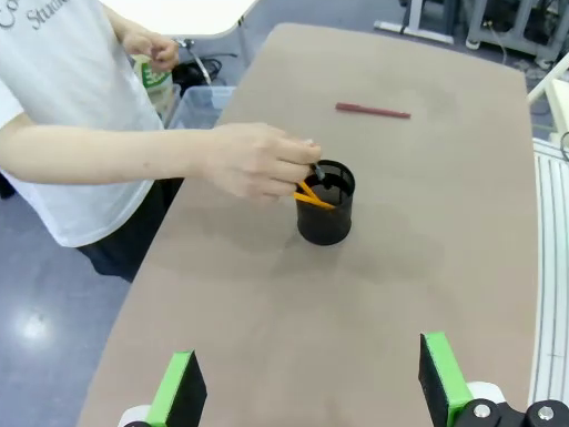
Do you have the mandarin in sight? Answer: nope
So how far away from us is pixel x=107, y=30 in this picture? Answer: Somewhere near 605 millimetres.
